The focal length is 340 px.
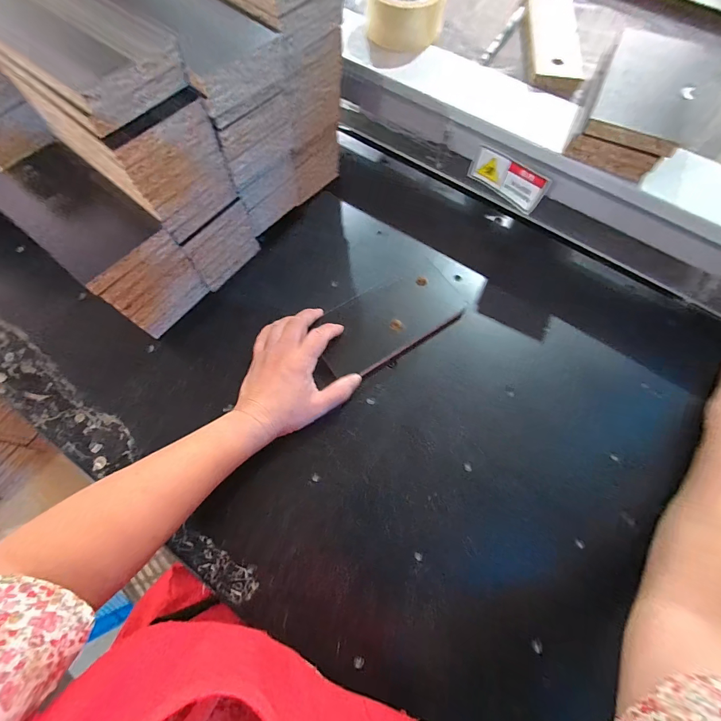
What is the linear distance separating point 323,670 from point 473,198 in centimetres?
59.1

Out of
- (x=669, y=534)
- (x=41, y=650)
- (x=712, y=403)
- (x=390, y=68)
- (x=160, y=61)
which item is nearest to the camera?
(x=41, y=650)

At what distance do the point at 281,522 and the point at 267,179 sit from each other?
39.5 centimetres

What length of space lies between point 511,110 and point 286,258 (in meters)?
0.346

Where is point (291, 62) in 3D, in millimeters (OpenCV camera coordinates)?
(-69, -299, 342)

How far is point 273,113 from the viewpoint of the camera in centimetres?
36.0

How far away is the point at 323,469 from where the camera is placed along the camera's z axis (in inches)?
14.54

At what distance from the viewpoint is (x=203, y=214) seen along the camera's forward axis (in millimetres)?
373

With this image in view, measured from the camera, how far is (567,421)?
15.67 inches

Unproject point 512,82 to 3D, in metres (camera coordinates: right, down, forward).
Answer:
(0.203, -0.370, 0.455)

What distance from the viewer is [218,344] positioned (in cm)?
42.6

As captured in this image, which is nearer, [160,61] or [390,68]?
[160,61]

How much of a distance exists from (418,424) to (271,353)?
183mm

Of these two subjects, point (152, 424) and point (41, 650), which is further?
point (152, 424)

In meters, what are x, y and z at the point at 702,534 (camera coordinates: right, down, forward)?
(0.293, 0.149, 0.292)

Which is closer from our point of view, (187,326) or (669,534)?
(669,534)

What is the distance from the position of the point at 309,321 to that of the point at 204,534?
25.0 centimetres

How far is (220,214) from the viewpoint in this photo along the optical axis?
39.1 centimetres

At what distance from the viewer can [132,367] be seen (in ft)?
1.391

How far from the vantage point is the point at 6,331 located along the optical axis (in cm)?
43.9

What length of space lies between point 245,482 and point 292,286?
0.818 ft

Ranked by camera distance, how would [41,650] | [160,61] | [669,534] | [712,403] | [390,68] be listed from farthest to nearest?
[390,68] → [712,403] → [669,534] → [160,61] → [41,650]

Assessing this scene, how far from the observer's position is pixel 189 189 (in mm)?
344
